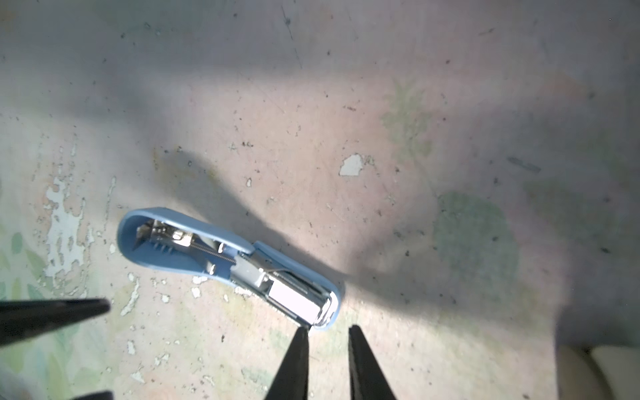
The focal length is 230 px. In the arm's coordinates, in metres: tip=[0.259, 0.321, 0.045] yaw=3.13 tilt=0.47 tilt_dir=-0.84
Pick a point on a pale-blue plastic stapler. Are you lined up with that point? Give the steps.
Pale-blue plastic stapler: at (165, 240)
Where the gripper would land: (340, 302)
Offset right in the image ~ -0.082 m
Offset up in the image ~ 0.033 m
Image right, in the arm's axes = (cos(yaw), sin(yaw)) = (cos(3.13), sin(3.13)) = (-1.000, 0.012)
Image up, in the arm's axes = (-sin(yaw), cos(yaw)) = (-0.012, -1.000)
Move = offset right * image right + offset up * image up = -0.082 * (-1.000, 0.012) + 0.033 * (-0.012, -1.000) = (0.082, -0.034) m
Target = tip + move = (0.259, 0.321) + (0.082, -0.034) = (0.341, 0.287) m
Distance to move = sqrt(0.082**2 + (-0.034)**2) = 0.089 m
Lined up (within 0.02 m)? 0.089 >= 0.02, so no
